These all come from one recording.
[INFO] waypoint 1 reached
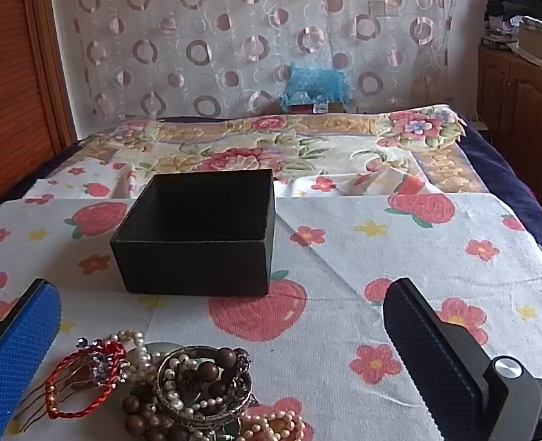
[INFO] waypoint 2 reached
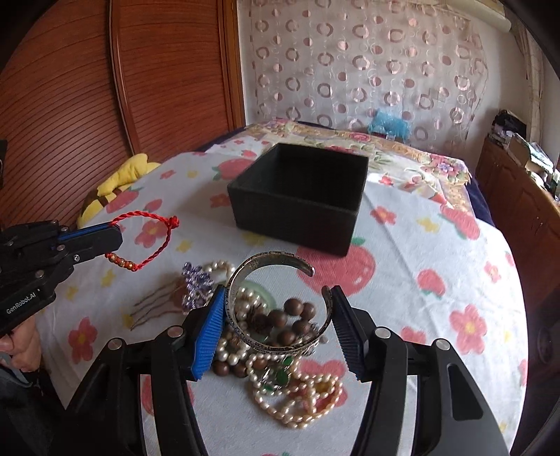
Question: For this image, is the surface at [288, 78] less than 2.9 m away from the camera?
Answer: yes

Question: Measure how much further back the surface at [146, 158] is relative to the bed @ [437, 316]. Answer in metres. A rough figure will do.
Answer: 0.4

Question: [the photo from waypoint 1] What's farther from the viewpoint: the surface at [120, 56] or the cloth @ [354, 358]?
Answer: surface at [120, 56]

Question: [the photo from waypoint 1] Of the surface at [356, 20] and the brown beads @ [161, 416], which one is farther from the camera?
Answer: surface at [356, 20]

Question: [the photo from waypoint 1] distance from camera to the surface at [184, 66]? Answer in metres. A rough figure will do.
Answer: 2.1

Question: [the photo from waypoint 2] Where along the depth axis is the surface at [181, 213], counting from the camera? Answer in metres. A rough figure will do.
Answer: 0.3

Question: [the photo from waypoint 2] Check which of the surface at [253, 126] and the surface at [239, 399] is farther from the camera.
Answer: surface at [253, 126]

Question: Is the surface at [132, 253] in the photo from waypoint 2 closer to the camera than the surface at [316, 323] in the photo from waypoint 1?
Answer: yes

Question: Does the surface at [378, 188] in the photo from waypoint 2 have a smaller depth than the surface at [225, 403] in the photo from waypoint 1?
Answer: no

